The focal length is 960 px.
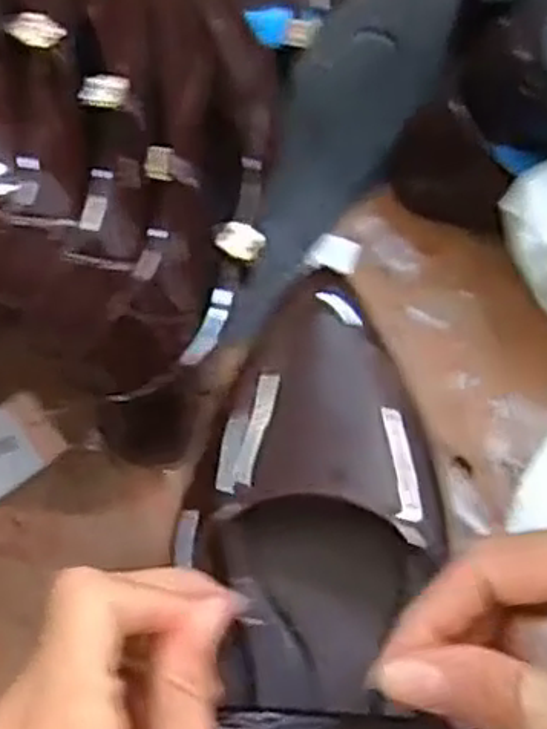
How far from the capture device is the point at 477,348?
525 millimetres

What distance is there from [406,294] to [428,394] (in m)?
0.056

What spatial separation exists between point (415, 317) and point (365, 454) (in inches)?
7.55

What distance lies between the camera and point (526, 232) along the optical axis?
49.6 cm

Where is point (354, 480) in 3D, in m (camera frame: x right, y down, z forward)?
(0.028, 0.041, 0.348)

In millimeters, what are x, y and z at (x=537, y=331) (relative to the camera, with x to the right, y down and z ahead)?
(139, -18, 531)

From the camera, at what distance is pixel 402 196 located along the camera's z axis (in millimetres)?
546

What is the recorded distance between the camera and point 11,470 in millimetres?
472

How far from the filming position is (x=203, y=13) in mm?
482

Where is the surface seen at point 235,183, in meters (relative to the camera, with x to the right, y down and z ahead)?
(-0.019, -0.087, 0.455)

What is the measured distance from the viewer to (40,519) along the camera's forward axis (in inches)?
18.78

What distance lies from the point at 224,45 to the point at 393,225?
13.7 cm

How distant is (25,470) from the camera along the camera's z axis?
0.473 m

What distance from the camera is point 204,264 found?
1.438 ft

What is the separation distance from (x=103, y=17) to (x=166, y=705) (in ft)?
1.035

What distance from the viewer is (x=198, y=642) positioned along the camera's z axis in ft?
0.911

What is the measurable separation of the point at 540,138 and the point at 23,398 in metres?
0.303
